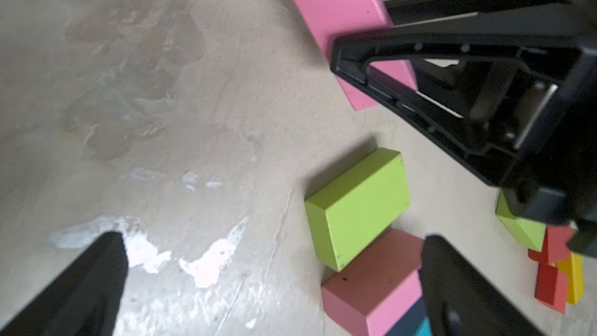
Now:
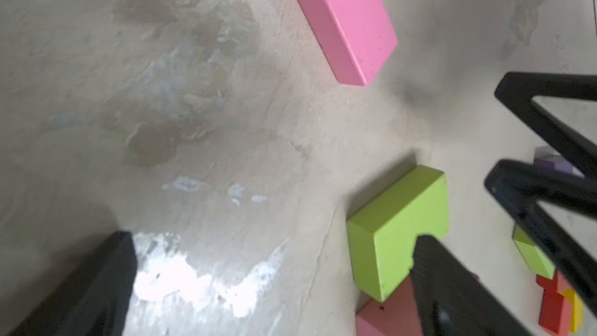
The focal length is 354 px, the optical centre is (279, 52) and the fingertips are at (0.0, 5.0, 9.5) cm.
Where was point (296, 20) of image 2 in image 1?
[239, 26]
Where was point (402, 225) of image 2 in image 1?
[358, 203]
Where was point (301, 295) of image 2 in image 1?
[262, 268]
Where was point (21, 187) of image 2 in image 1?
out of view
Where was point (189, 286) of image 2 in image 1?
[151, 261]
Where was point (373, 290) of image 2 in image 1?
[331, 262]
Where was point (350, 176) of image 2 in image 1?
[305, 161]
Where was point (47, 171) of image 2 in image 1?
[17, 168]
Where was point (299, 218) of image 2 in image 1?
[255, 200]
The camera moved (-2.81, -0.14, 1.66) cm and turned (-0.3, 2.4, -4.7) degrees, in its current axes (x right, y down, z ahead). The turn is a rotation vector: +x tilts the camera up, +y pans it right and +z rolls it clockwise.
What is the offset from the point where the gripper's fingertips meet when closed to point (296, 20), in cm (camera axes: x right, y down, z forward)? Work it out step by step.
Same point in image 1: (239, 26)
Lens distortion: small
Corrected for the turn = (239, 26) rotated by (0.3, -2.4, 4.7) degrees = (226, 20)
Disparity in x = 226 - 296 = -70 px
Pixels from centre = 226 - 279 = -53 px
Depth = (focal length × move right - pixels from centre × move ahead) / disparity = (354 × (-2.81) - (-53) × 1.66) / (-70) = (-994.74 - (-87.98)) / (-70) = -906.76 / (-70) = 13.0 cm
Right of the camera = (x - centre x) × depth / focal length = (296 - 279) × 13.0 / 354 = 0.6 cm
Down from the camera = (y - centre y) × depth / focal length = (20 - 52) × 13.0 / 354 = -1.2 cm
From the fingertips = (right, down, depth) - fingertips = (0.6, -1.2, 13.0) - (0.0, 5.0, 9.5) = (0.6, -6.2, 3.5) cm
If I closed now, would that point be between the fingertips? no
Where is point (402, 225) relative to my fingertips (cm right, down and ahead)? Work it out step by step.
Same point in image 1: (358, 203)
Lens distortion: small
Corrected for the turn = (358, 203) rotated by (0.3, -2.4, 4.7) degrees = (330, 205)
Disparity in x = 330 - 402 = -72 px
Pixels from centre = 330 - 279 = 51 px
Depth = (focal length × move right - pixels from centre × move ahead) / disparity = (354 × (-2.81) - 51 × 1.66) / (-72) = (-994.74 - 84.66) / (-72) = -1079.4 / (-72) = 15.0 cm
Right of the camera ≈ 5.2 cm
Down from the camera ≈ 6.9 cm
From the fingertips = (right, down, depth) - fingertips = (5.2, 6.9, 15.0) - (0.0, 5.0, 9.5) = (5.2, 1.9, 5.5) cm
If I closed now, would that point be between the fingertips? no
